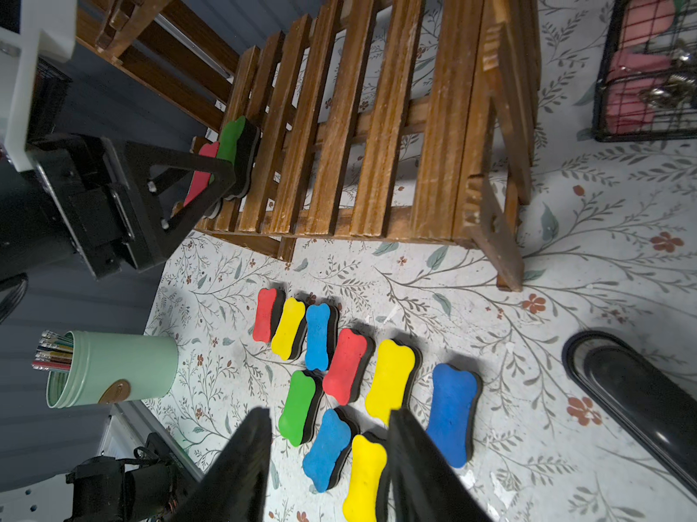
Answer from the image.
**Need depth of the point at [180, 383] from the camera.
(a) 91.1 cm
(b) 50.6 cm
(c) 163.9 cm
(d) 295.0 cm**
(b) 50.6 cm

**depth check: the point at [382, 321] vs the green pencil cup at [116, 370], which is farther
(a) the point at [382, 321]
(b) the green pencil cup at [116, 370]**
(b) the green pencil cup at [116, 370]

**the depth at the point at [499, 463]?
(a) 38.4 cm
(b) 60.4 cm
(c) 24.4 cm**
(c) 24.4 cm

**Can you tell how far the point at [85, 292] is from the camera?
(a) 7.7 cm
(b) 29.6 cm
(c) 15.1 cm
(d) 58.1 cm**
(d) 58.1 cm

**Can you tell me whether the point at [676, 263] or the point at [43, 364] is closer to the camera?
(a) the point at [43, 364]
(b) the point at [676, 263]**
(b) the point at [676, 263]

